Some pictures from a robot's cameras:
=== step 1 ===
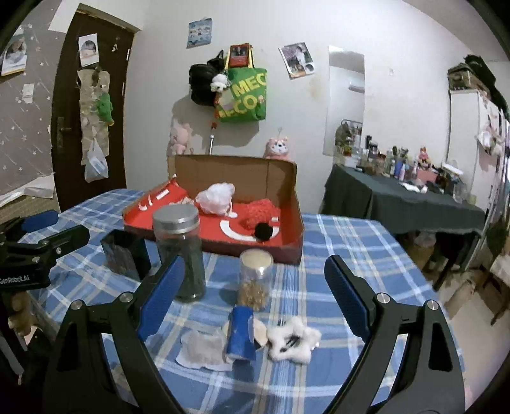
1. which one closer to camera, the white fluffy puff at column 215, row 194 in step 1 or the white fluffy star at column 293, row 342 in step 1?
white fluffy star
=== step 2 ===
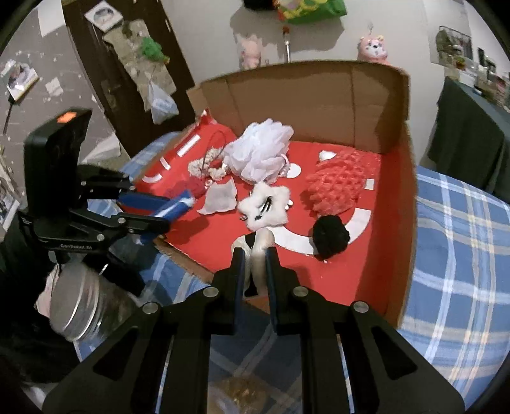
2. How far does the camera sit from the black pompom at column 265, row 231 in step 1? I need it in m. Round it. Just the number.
0.39
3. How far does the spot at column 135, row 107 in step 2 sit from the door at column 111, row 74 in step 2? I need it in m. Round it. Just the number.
0.33
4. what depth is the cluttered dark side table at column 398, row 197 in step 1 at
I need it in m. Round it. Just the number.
0.72
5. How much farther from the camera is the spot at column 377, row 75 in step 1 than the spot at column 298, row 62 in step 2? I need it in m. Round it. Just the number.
0.85
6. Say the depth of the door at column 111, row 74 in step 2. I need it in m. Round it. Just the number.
0.85
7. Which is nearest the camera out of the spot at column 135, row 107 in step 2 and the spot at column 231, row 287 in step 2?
spot at column 231, row 287 in step 2
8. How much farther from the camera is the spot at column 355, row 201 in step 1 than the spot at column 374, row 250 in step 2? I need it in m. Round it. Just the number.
0.76
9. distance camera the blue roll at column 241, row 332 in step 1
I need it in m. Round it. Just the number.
0.18
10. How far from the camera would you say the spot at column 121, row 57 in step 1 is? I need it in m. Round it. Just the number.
1.10
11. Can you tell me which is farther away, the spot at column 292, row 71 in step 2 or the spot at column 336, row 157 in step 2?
spot at column 292, row 71 in step 2
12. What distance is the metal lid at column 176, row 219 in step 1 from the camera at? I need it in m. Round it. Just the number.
0.20
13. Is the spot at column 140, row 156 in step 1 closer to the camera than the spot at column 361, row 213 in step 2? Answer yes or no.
No
